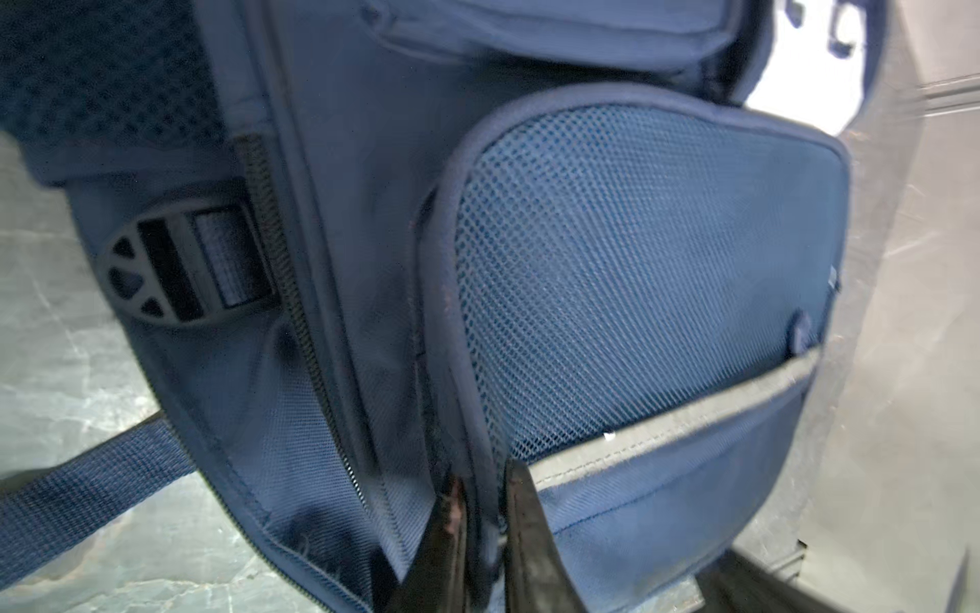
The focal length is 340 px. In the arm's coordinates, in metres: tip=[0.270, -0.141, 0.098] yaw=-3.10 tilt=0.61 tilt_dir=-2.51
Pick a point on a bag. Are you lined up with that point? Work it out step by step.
Bag: at (478, 237)
Where the gripper would land if it went straight down: (486, 491)
Offset right in the picture ≈ -0.005 m
Offset up in the picture ≈ 0.065 m
Picture right, in the arm's axes = (cos(yaw), sin(yaw)) = (cos(-3.10), sin(-3.10)) = (-0.999, -0.042)
Picture up, in the arm's axes = (-sin(yaw), cos(yaw)) = (0.042, -0.999)
Move = offset right × picture right + offset up × picture up = -0.005 × (-0.999, -0.042) + 0.065 × (0.042, -0.999) = (0.008, -0.065) m
Target = tip + move = (0.270, -0.141) + (0.008, -0.065) = (0.278, -0.206) m
Length of the move = √(0.008² + (-0.065)²) = 0.065 m
Lined up (within 0.02 m)? 0.065 ≥ 0.02, so no
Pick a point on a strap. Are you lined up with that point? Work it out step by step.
Strap: at (130, 458)
Where the gripper would land if it went straight down: (486, 491)
Offset right in the picture ≈ -0.094 m
Offset up in the picture ≈ -0.007 m, ignoring height (the point only appears above the landing spot because of the viewpoint)
Picture right, in the arm's axes = (cos(yaw), sin(yaw)) = (cos(-3.10), sin(-3.10)) = (-0.999, -0.042)
Picture up, in the arm's axes = (-sin(yaw), cos(yaw)) = (0.042, -0.999)
Move = offset right × picture right + offset up × picture up = -0.094 × (-0.999, -0.042) + (-0.007) × (0.042, -0.999) = (0.094, 0.011) m
Target = tip + move = (0.270, -0.141) + (0.094, 0.011) = (0.364, -0.130) m
Length of the move = √(0.094² + 0.011²) = 0.095 m
Lined up (within 0.02 m)? 0.095 ≥ 0.02, so no
